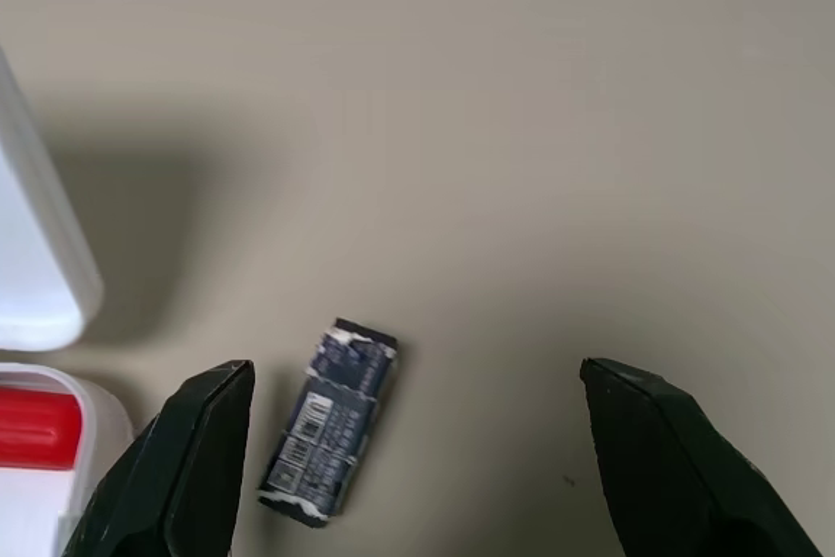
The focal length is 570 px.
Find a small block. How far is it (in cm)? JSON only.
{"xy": [328, 421], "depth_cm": 11.9}
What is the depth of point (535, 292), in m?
0.14
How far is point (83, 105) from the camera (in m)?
0.16
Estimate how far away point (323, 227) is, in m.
0.15
